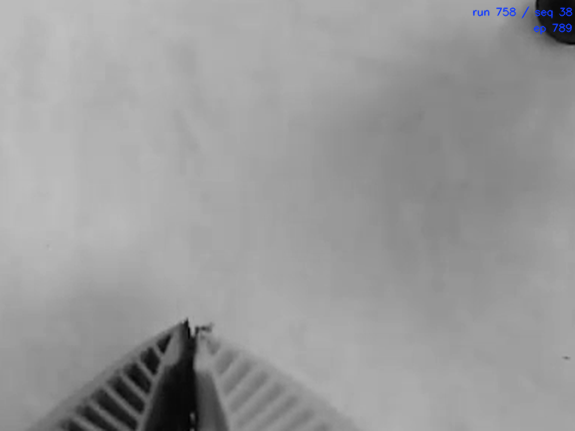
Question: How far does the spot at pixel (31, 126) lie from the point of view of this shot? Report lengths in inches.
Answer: 6.8 inches

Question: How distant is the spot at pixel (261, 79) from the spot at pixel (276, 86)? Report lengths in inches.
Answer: 0.2 inches

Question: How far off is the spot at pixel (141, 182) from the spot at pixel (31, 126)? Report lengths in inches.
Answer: 1.3 inches

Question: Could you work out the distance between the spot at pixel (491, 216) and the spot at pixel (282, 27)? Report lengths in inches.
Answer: 3.0 inches

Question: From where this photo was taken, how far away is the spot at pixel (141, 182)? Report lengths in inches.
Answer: 6.6 inches

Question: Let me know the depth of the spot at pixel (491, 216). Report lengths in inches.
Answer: 6.6 inches

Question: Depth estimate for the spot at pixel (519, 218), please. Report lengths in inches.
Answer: 6.6 inches

